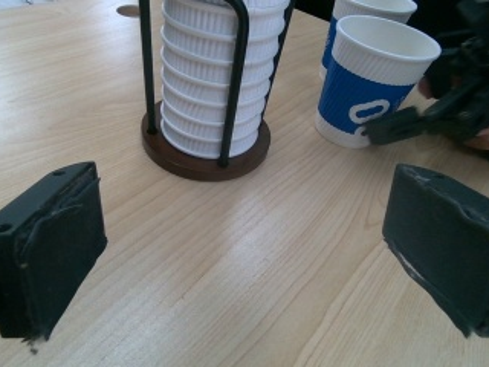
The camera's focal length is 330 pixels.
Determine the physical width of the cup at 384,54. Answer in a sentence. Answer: For the cup at 384,54, the width is 6.7 cm.
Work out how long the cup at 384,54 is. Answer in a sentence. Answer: Along its longest axis, the cup at 384,54 measures 11.0 cm.
